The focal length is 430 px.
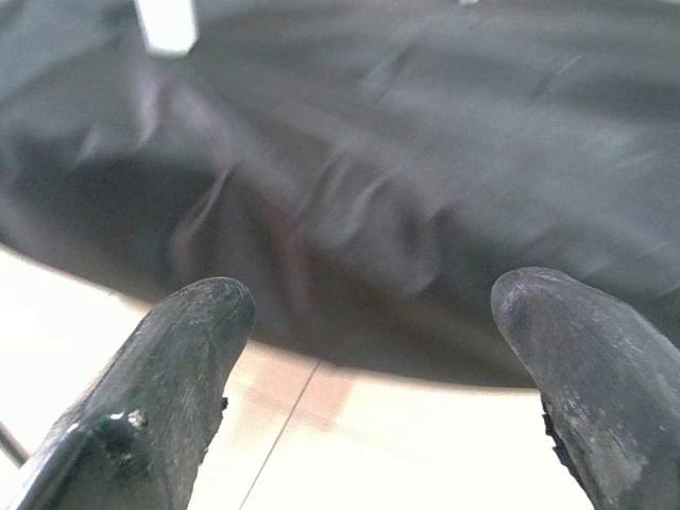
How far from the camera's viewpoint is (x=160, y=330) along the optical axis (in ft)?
0.229

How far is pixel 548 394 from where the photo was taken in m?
0.079

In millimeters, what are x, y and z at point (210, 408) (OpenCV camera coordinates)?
(-24, 29, 78)

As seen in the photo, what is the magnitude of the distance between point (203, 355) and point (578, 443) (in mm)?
63

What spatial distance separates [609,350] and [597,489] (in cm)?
2.2

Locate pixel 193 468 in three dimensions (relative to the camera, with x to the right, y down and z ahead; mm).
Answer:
(-25, 38, 73)

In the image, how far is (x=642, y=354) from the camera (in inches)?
2.45

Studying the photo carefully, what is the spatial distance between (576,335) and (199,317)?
6.5 centimetres

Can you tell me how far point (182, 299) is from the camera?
81 millimetres

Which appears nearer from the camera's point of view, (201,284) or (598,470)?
(598,470)

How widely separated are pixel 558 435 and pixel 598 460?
1.0 centimetres

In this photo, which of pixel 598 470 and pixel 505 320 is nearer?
pixel 598 470

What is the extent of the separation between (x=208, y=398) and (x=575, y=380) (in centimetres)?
6.2

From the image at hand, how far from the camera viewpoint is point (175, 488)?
6.8 centimetres

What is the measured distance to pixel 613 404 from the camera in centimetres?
6.3

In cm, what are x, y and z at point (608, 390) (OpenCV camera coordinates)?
(4.0, 2.1, 6.4)

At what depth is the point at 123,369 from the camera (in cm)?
6.2

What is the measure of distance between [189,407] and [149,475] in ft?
0.035

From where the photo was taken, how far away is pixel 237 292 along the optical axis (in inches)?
3.61

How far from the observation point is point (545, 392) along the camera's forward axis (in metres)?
0.081
